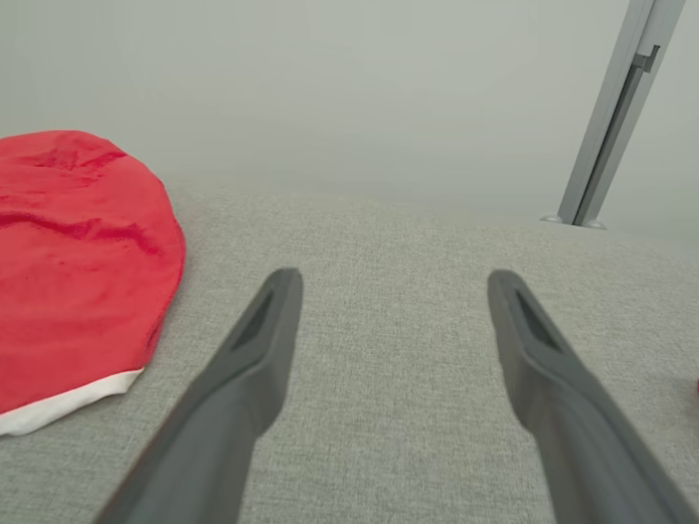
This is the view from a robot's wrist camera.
Prompt: please estimate depth for the spot at pixel x=392, y=277
Response: roughly 32.2 cm

Prompt: Am I right that the spot at pixel x=305, y=408 is closer to the camera than the spot at pixel x=171, y=303, or not?
Response: yes

Prompt: Distance of the spot at pixel x=45, y=441 from the lens?
Response: roughly 21.6 cm

Prompt: distance from the spot at pixel x=392, y=277 to the spot at pixel x=421, y=439?
Response: roughly 12.5 cm

Prompt: How far is the spot at pixel x=71, y=383 from where the picture was taken?
Response: roughly 22.7 cm

Prompt: Does the spot at pixel x=322, y=6 or the spot at pixel x=421, y=439 sit farther from the camera?
Response: the spot at pixel x=322, y=6

